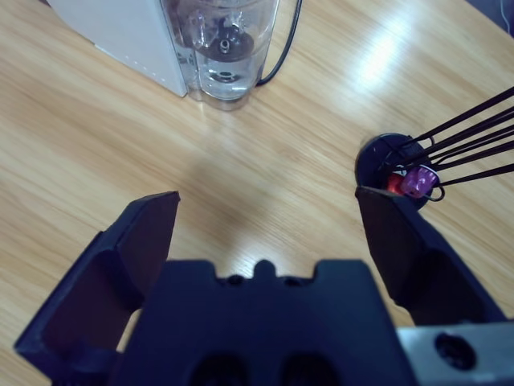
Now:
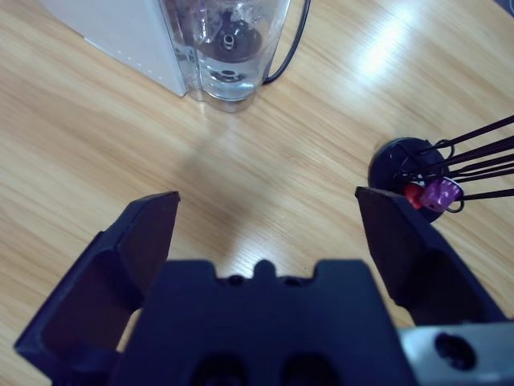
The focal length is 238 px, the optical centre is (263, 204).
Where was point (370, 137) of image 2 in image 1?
[356, 133]
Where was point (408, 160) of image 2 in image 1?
[392, 154]
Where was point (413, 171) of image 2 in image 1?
[395, 163]
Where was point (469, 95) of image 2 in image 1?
[450, 94]
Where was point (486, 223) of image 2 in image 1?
[469, 213]
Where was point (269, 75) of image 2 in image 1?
[262, 77]
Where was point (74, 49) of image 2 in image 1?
[85, 55]
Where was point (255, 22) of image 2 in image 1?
[245, 27]
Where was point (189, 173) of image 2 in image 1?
[189, 166]
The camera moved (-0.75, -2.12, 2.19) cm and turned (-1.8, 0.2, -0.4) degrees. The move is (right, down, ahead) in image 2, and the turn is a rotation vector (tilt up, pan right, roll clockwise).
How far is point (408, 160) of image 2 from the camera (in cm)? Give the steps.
Match in image 1: (392, 154)
Lens distortion: small
Corrected for the turn = (392, 154) rotated by (1.8, -0.2, 0.4) degrees = (392, 147)
Disparity in x = 392 - 408 = -16 px
Pixels from centre = 392 - 263 = 129 px
Depth = (focal length * move right - pixels from centre * move ahead) / disparity = (238 * (-0.75) - 129 * 2.19) / (-16) = (-178.5 - 282.51) / (-16) = -461.01 / (-16) = 28.8 cm
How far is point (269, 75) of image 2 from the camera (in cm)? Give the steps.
Match in image 1: (262, 77)
Lens distortion: small
Corrected for the turn = (262, 77) rotated by (1.8, -0.2, 0.4) degrees = (262, 67)
Disparity in y = 67 - 75 = -8 px, too small to triangulate
Depth: about 28.4 cm
